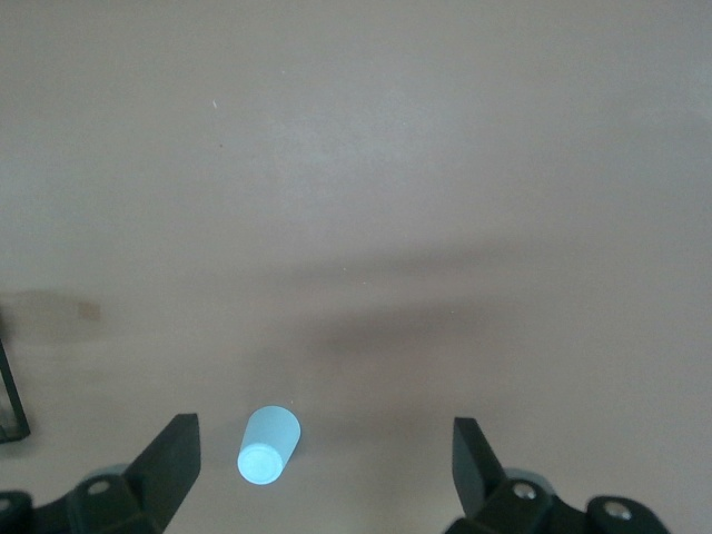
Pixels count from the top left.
- the blue cup @ (273, 431) side relative to gripper (left/right): Left
- the blue cup @ (273, 431) vertical misalignment, end effector frame: Down by 19.5 cm
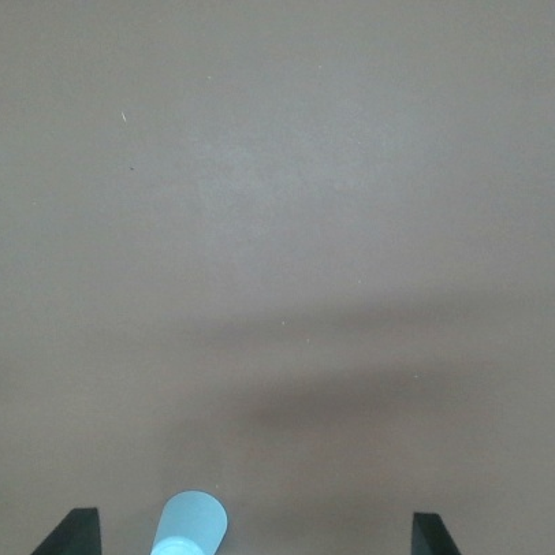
- the blue cup side relative to gripper (left/right): Left
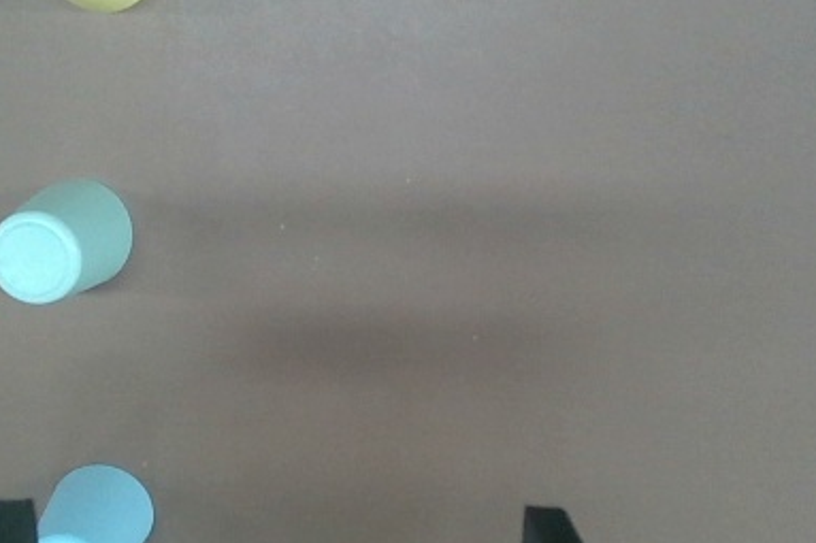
- the blue cup @ (64, 243) side relative to gripper (left/right): Left
